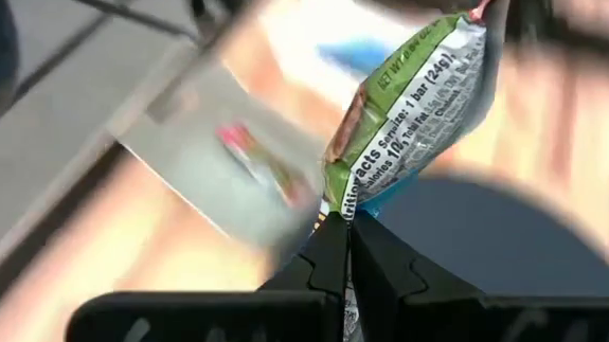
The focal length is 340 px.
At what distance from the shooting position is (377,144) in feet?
0.33

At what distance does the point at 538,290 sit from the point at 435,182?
143 mm

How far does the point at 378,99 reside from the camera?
0.10 m

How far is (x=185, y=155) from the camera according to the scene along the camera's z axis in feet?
1.35

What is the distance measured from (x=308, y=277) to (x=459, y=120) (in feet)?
0.22

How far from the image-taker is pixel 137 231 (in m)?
0.37

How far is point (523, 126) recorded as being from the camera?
0.41 metres

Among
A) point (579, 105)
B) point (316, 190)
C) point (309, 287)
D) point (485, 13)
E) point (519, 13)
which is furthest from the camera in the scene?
point (519, 13)

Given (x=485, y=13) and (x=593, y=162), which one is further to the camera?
(x=593, y=162)

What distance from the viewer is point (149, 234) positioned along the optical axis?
37.2cm

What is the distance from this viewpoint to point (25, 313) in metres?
0.34

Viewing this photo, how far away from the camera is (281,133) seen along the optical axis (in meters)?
0.42

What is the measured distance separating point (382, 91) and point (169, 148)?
35.7cm

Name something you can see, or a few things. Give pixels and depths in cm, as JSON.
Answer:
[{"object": "green-and-red multicoloured granola bar", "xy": [412, 101], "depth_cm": 9.5}]

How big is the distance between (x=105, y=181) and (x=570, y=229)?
1.697ft

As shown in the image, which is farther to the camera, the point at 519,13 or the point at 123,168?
the point at 519,13

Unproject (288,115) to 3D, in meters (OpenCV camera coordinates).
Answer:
(-0.020, -0.070, 0.436)

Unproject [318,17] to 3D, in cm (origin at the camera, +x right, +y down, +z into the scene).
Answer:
(2.0, -21.6, 48.0)
